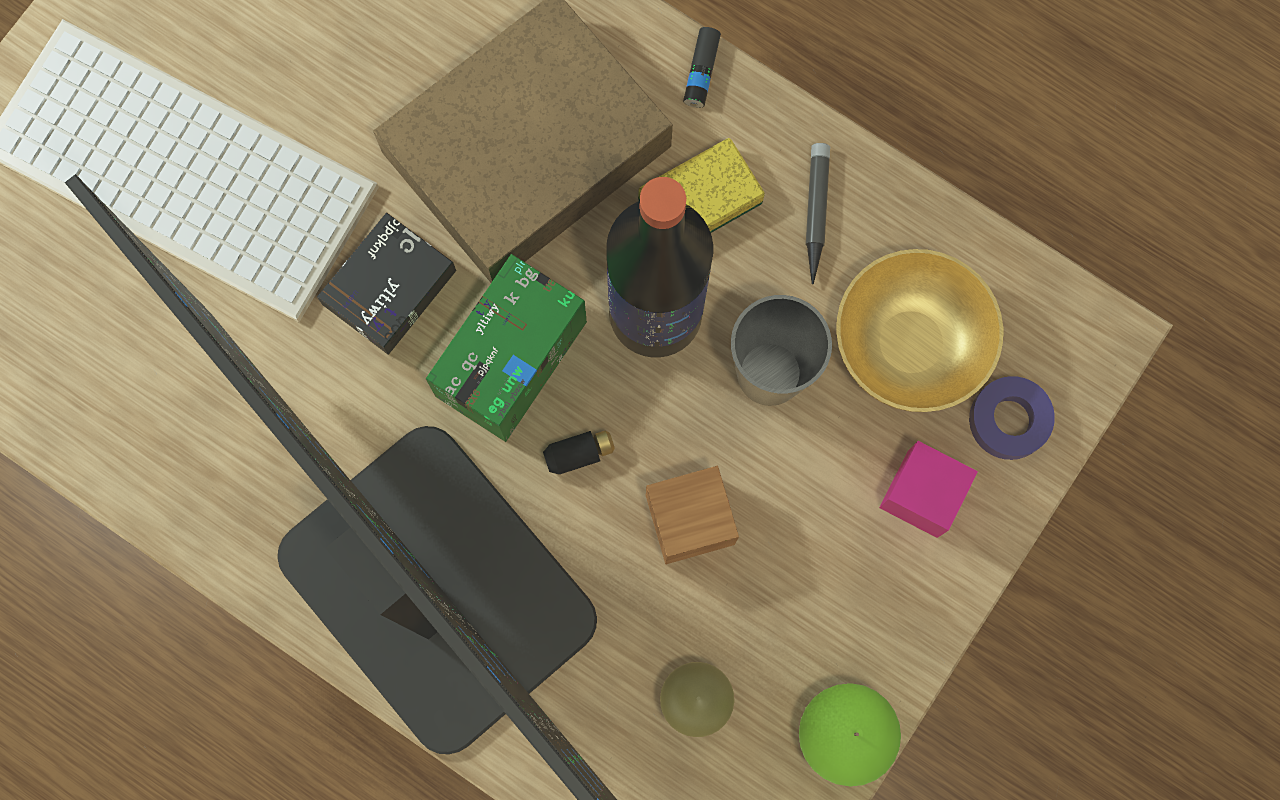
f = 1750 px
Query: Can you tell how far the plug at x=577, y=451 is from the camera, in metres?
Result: The plug at x=577, y=451 sits about 1.37 metres away.
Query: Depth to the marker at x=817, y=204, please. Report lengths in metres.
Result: I'd say 1.42 metres.
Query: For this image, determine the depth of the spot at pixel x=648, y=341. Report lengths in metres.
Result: 1.36 metres from the camera.
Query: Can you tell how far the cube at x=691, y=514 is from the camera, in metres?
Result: Approximately 1.33 metres.
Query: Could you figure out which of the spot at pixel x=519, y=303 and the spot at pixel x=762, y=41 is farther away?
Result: The spot at pixel x=762, y=41 is deeper.
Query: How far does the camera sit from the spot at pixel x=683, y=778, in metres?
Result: 1.35 metres from the camera.
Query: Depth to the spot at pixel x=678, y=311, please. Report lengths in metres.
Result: It's roughly 1.27 metres from the lens.
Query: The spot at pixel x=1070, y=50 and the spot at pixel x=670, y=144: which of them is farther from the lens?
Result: The spot at pixel x=1070, y=50 is further away.
